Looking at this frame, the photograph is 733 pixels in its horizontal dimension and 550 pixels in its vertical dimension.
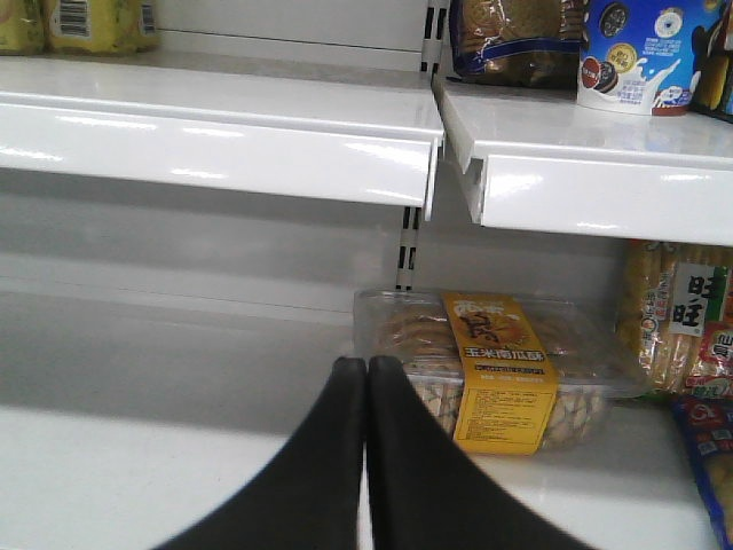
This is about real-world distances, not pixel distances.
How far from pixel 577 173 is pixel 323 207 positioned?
43.0cm

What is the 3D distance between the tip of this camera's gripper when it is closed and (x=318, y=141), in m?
0.15

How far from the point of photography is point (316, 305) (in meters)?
0.68

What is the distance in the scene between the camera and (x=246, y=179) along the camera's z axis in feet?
0.82

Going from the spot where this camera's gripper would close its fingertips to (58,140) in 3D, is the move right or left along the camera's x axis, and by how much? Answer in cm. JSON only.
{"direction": "left", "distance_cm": 13.6}

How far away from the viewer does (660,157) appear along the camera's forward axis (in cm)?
22.5

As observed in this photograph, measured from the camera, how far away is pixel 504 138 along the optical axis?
0.24m

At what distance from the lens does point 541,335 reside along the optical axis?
1.672ft

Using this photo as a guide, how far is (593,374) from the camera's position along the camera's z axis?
462 mm

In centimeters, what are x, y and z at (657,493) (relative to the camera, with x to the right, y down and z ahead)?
(23.8, 19.4, 46.6)

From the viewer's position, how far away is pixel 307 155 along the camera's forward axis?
0.812 feet

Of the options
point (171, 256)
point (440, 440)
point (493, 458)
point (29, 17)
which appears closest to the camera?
point (440, 440)

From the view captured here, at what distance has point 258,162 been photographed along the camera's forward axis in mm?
249

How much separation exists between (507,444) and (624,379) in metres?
0.11

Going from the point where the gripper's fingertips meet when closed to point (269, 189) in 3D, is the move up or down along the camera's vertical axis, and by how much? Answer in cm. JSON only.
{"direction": "up", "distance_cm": 5.9}

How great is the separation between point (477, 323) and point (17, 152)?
37.8 cm

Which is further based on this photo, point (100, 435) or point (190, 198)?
point (190, 198)

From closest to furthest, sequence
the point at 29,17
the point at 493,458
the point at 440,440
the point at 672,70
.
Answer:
the point at 440,440, the point at 672,70, the point at 29,17, the point at 493,458

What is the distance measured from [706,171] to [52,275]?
70.3 centimetres

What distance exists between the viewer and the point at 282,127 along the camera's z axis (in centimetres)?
25.1

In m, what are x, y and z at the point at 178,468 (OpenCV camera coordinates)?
(-0.151, 0.171, 0.459)

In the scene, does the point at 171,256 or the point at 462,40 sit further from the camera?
the point at 171,256

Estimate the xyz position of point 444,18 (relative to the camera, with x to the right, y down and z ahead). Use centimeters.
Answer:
(7.7, -23.1, 55.4)

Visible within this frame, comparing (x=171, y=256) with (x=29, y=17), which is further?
(x=171, y=256)

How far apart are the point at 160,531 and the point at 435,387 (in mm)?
224

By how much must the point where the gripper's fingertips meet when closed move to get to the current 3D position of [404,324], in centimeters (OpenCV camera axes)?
(3.6, 3.3, 40.0)

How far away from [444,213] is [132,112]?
417mm
